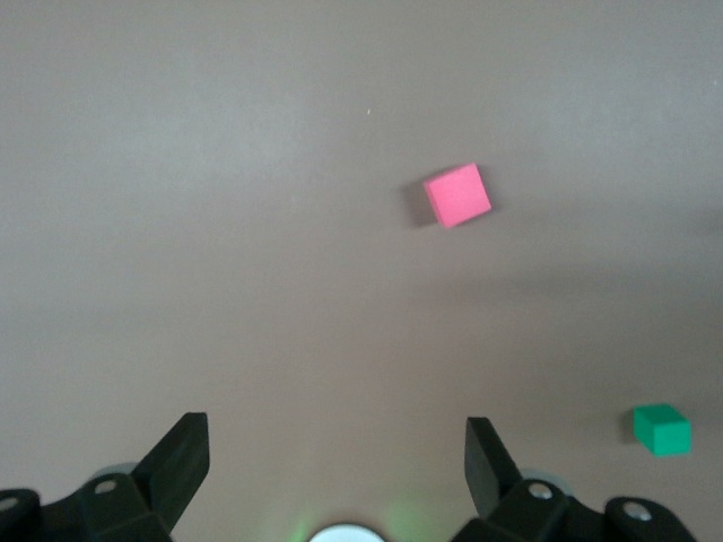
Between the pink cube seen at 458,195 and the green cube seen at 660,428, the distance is forty-three centimetres.
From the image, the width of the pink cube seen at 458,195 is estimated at seven centimetres.
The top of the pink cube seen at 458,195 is six centimetres above the table.
